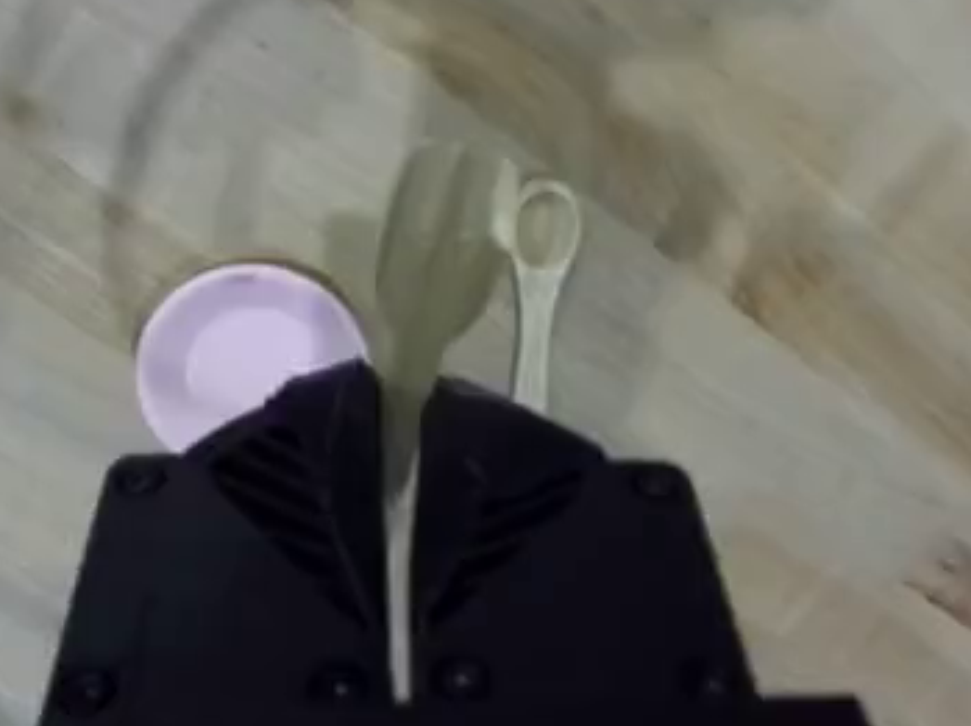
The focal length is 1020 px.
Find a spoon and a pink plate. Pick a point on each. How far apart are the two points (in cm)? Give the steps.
Spoon: pixel (543, 290), depth ≈ 35.0 cm
Pink plate: pixel (237, 349), depth ≈ 34.8 cm
Difference in the image plane ≈ 10.7 cm
Depth difference = 35.0 − 34.8 = 0.2 cm
Distance = √(difference in the image plane² + depth difference²) = √(10.7² + 0.2²) = 10.7 cm
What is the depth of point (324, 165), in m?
0.335
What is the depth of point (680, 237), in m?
0.349
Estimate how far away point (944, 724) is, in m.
0.423
